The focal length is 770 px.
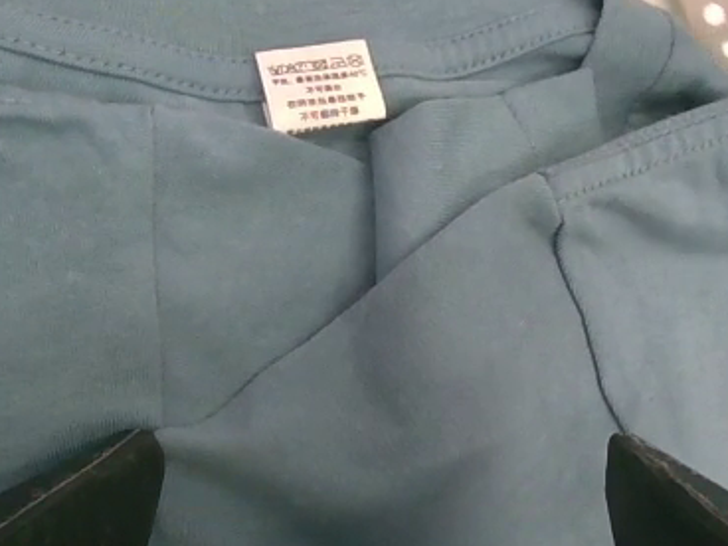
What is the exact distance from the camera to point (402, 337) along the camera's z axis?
0.17 metres

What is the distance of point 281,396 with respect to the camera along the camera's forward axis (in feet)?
0.52

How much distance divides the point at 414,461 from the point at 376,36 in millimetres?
98

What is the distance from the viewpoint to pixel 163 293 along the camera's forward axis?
15.2 centimetres

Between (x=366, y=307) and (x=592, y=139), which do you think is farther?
(x=592, y=139)

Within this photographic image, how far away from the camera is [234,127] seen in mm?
162

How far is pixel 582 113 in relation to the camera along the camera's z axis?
195 mm

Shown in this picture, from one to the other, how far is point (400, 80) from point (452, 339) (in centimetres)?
6.1

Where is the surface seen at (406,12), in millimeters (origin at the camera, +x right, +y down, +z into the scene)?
(10, -62, 188)

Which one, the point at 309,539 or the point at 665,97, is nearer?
the point at 309,539

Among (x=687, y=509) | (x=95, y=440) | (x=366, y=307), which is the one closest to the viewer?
(x=687, y=509)

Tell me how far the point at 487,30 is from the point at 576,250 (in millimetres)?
59

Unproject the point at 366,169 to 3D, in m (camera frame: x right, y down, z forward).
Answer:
(0.001, -0.023, 0.174)

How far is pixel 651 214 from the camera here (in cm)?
18.7

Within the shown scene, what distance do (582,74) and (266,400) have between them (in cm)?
11.5

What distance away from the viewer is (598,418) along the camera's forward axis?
178 mm

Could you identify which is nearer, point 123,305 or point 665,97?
point 123,305

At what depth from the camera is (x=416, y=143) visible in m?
0.17

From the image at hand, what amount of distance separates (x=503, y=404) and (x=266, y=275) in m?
0.06

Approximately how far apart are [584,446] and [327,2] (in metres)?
0.12

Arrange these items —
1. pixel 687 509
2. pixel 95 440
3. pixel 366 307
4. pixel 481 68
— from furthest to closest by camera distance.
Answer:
1. pixel 481 68
2. pixel 366 307
3. pixel 95 440
4. pixel 687 509

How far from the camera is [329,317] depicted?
0.550 feet

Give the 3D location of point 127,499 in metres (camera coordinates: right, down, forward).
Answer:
(-0.040, 0.039, 0.133)
